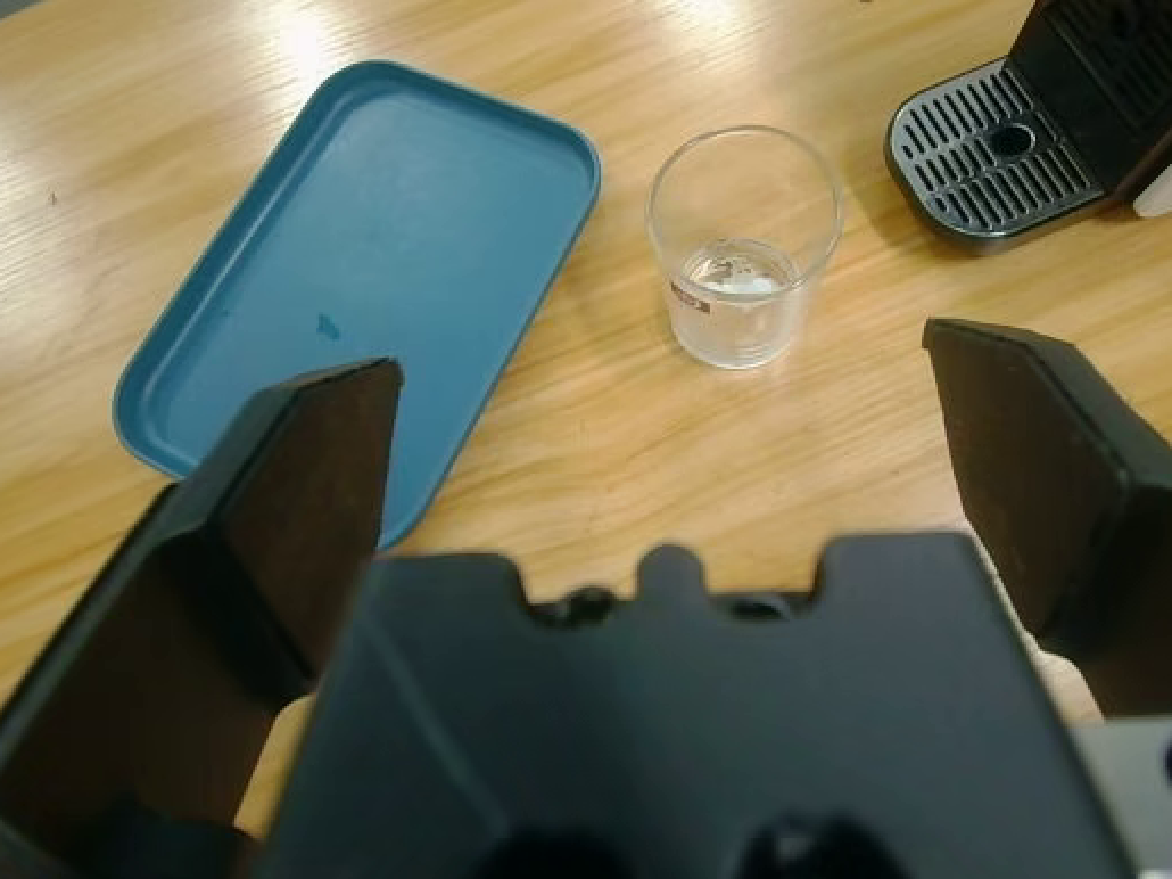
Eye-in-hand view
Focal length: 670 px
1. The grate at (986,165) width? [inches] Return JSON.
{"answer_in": 2.8}
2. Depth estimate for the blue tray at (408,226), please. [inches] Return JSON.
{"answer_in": 13.7}
